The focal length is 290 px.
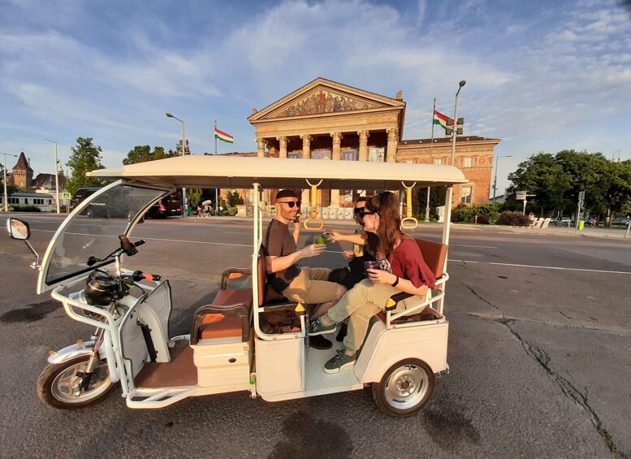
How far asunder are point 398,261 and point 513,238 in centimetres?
1701

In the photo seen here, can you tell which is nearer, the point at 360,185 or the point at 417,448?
the point at 417,448

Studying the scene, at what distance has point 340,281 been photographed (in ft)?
11.8

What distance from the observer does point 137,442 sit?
2113 millimetres

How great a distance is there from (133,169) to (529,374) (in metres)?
4.22

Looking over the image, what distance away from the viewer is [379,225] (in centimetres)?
261

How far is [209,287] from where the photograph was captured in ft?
18.8

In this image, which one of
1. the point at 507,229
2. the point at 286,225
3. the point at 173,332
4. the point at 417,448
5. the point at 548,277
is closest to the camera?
the point at 417,448

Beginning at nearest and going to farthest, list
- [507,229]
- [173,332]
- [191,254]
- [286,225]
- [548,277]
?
1. [286,225]
2. [173,332]
3. [548,277]
4. [191,254]
5. [507,229]

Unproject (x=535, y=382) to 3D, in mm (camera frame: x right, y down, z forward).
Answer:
(2206, 1530, 2922)

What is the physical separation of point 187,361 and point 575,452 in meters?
3.09

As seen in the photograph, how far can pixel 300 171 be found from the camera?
7.57 feet

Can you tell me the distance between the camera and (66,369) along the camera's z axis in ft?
7.61

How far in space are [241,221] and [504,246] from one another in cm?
1946

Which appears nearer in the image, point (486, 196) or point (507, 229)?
point (507, 229)

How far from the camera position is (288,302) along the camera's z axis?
2.62m

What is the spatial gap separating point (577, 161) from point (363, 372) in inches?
1937

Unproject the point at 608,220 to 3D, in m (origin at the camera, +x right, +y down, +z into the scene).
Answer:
(38.28, -1.17, 38.06)

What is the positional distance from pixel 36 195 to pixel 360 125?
79.7 meters

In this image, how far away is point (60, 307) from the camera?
4.63m

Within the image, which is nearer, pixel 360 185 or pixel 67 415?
pixel 67 415

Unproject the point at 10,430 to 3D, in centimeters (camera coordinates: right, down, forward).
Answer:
(-230, 151, 220)

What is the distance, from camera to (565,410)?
8.25 ft
